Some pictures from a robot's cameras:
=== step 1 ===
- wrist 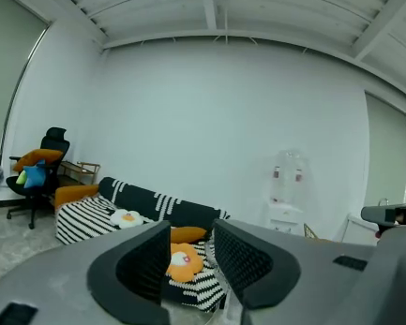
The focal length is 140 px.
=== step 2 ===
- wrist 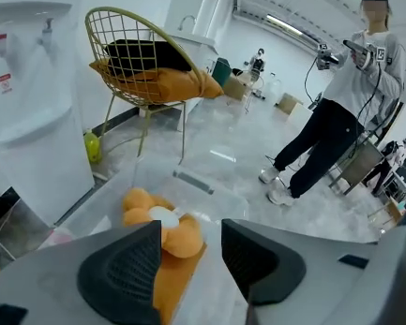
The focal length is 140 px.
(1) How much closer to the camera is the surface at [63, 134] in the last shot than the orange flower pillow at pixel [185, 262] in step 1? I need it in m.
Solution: 0.47 meters
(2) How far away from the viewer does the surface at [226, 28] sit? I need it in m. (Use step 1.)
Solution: 1.22 meters
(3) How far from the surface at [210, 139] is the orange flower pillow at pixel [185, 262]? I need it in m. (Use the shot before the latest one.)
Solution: 1.08 meters
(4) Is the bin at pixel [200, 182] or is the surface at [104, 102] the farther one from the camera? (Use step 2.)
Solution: The surface at [104, 102]
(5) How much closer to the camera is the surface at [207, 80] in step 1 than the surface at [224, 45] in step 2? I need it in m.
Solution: 2.53 meters
